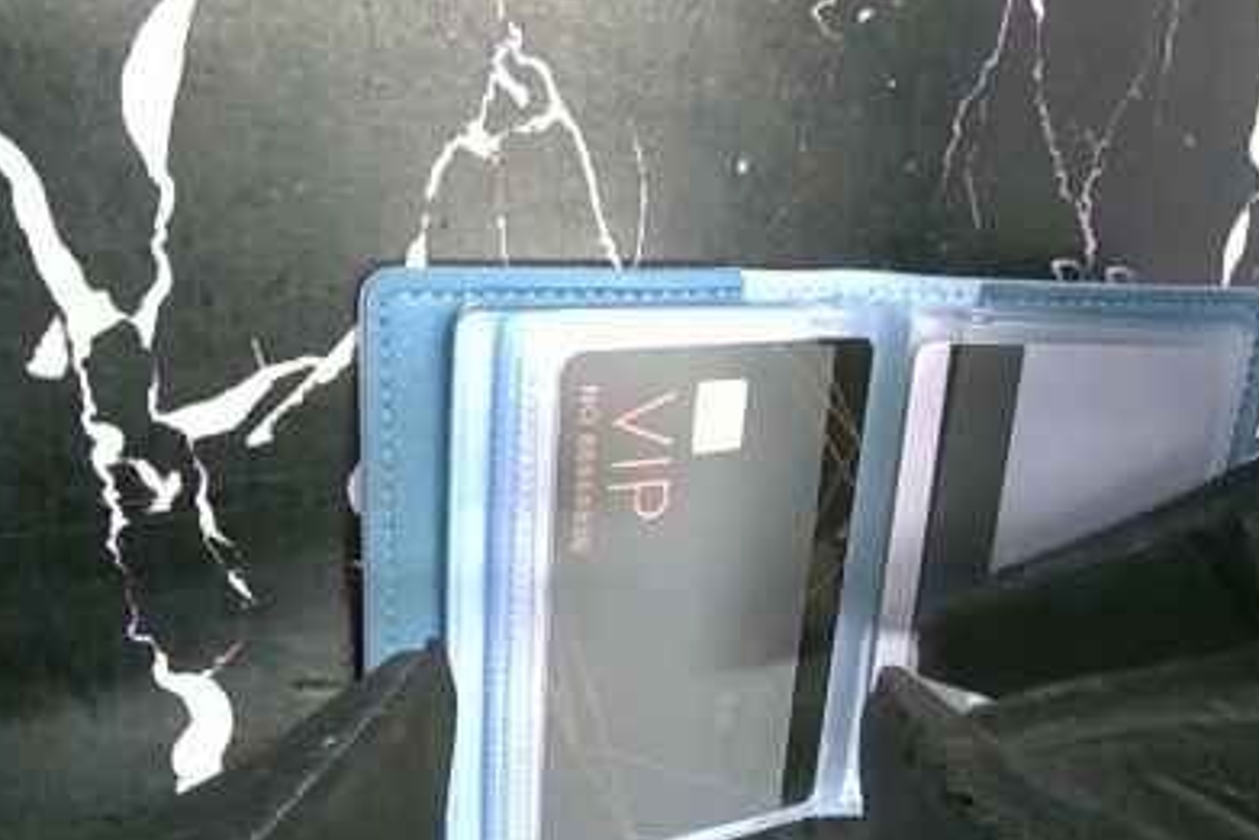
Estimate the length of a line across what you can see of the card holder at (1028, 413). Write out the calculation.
Actual size ≈ 9.7 cm
Edge pixels: (816, 271), (816, 815)
Size in pixels = 815 − 271 = 544 px
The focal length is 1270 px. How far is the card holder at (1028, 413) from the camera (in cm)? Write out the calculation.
Distance = focal length × actual size ÷ size in pixels = 1270 × 9.7 ÷ 544 = 22.6 cm
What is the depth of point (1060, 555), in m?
0.205
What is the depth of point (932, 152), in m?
0.204
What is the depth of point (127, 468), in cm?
16.7
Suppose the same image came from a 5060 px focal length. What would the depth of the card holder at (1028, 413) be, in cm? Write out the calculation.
Distance = focal length × actual size ÷ size in pixels = 5060 × 9.7 ÷ 544 = 90.2 cm
